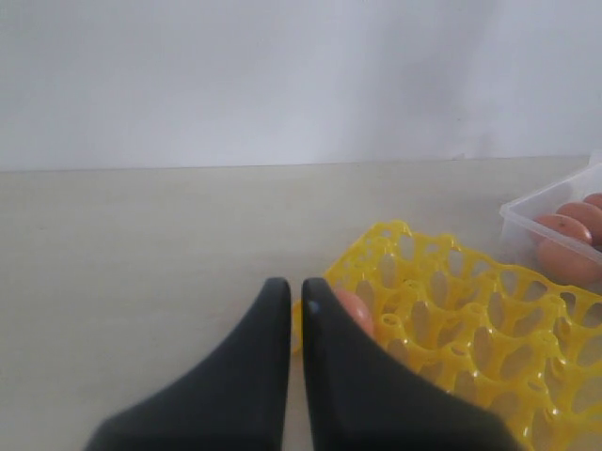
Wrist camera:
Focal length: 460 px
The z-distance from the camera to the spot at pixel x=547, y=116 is 757 mm.
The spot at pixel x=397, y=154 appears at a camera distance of 741 mm.
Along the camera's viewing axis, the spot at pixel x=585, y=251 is 412 mm out.
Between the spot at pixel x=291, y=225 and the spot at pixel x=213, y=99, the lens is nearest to the spot at pixel x=291, y=225.
